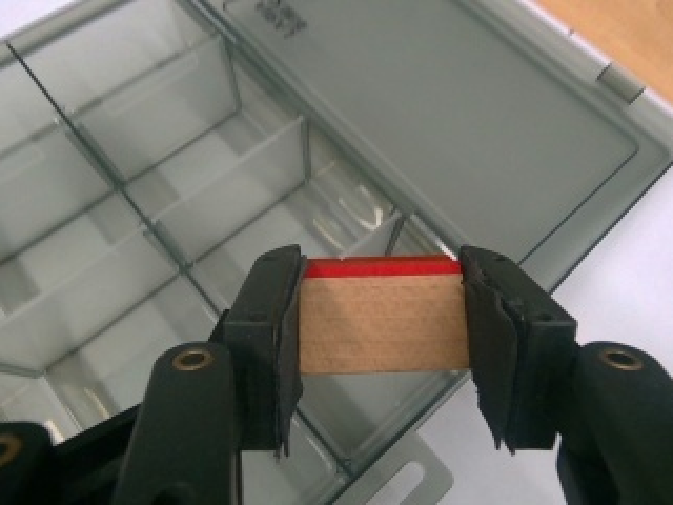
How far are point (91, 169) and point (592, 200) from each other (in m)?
0.200

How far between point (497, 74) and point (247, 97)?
118mm

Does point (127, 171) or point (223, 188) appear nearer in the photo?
point (223, 188)

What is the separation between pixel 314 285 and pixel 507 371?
1.40 inches

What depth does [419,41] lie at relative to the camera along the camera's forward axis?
0.721 feet

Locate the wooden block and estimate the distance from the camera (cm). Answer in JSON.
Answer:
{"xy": [383, 318], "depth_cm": 8.3}

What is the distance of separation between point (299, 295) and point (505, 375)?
1.43 inches

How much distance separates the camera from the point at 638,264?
190 mm

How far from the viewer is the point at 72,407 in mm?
161

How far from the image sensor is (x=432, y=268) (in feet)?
0.283

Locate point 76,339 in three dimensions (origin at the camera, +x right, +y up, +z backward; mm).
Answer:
(-93, -31, -164)

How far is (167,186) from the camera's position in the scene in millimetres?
194

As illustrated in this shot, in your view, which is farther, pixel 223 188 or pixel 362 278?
pixel 223 188

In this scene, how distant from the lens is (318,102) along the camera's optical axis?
0.199m

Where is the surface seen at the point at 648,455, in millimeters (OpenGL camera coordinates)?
(32, -21, -46)

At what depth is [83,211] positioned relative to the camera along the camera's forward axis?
0.617 feet

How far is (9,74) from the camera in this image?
0.175 m

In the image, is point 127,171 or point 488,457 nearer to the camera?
point 488,457
